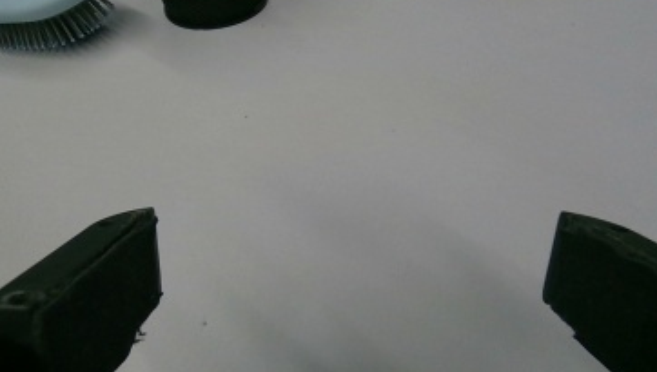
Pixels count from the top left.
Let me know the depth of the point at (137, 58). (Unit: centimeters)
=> ~27.3cm
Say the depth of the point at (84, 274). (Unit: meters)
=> ~0.061m
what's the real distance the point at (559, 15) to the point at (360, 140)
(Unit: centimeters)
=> ~18.5cm
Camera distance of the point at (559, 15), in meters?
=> ~0.279m
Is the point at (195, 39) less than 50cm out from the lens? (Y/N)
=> Y
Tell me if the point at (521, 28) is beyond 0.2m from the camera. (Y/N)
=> Y
